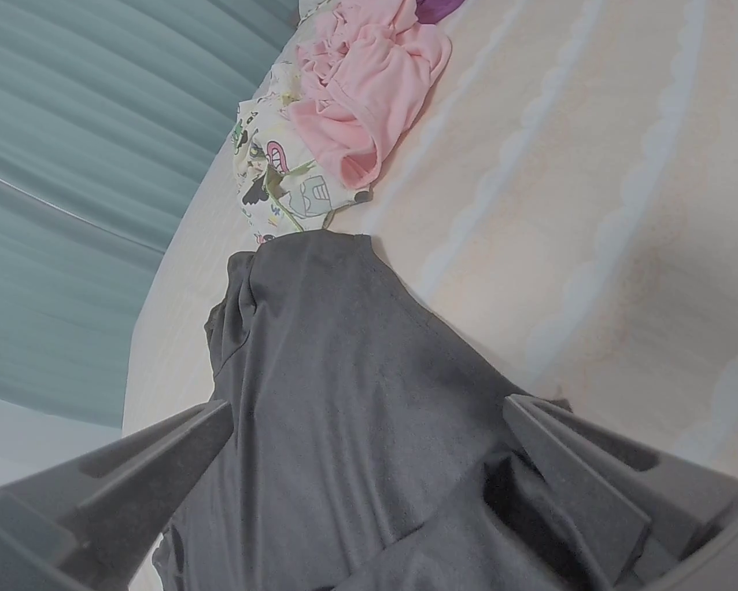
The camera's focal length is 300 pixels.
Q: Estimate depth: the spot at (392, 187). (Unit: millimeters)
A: About 225 mm from the camera.
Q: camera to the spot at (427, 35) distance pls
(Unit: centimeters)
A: About 22.1 cm from the camera.
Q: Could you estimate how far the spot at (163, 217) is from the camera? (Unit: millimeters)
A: Depth: 1316 mm.
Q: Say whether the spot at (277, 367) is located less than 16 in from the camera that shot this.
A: yes
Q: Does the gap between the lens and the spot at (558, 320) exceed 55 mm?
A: yes
